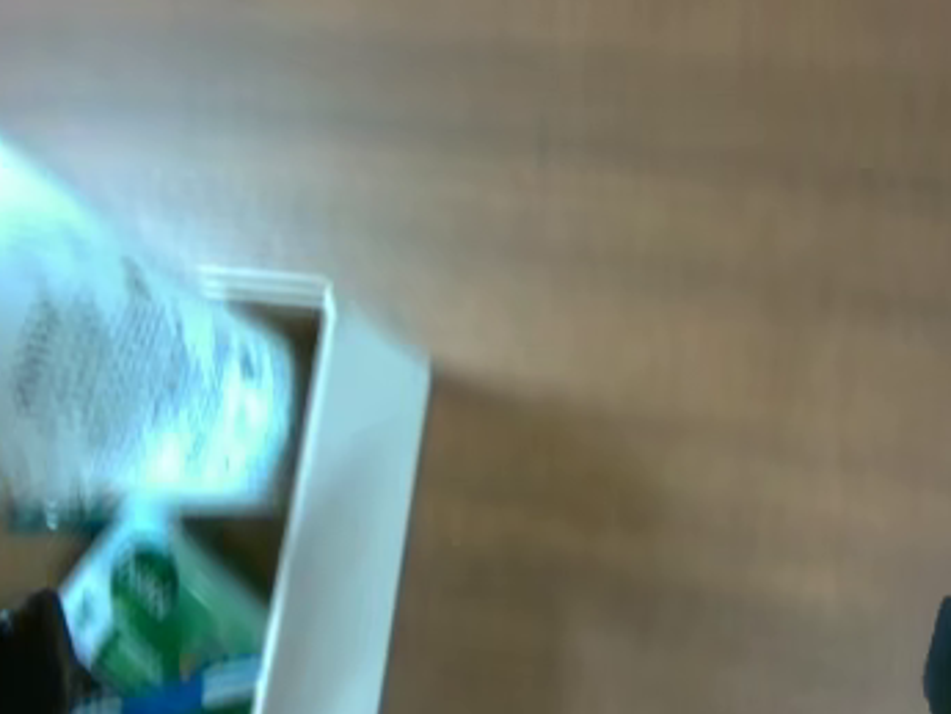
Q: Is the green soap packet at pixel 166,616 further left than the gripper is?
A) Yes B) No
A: A)
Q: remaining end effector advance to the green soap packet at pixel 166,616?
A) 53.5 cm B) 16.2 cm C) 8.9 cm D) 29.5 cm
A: B)
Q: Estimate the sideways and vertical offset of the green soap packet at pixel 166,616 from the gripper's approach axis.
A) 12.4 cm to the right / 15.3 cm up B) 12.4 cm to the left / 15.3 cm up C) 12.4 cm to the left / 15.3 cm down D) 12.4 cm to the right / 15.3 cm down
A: C)
